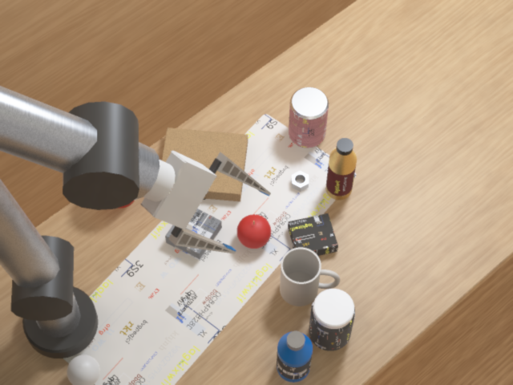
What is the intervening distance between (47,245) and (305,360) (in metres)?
0.468

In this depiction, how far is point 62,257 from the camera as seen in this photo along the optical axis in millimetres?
1666

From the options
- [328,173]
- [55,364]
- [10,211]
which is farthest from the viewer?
[328,173]

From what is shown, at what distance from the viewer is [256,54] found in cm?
279.4

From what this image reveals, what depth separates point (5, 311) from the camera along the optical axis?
1.865 metres

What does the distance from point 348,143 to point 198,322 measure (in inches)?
16.54

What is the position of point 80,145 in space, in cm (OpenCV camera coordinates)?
(-22.1, -5.9, 130.0)

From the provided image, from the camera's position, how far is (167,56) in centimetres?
249.5

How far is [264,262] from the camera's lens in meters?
1.914

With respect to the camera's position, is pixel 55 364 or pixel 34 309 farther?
pixel 55 364

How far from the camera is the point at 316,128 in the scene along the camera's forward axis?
1979 mm

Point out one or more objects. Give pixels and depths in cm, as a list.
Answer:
- box [313, 234]: 191.5 cm
- jar [331, 319]: 173.7 cm

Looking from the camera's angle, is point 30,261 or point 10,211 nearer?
point 10,211

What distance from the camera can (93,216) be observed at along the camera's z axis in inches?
77.27

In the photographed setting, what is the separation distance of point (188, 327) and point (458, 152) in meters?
0.636

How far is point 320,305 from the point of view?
5.741 feet

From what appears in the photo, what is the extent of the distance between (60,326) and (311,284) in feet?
1.433

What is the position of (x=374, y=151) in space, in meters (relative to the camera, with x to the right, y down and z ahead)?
(0.233, -0.080, 2.036)
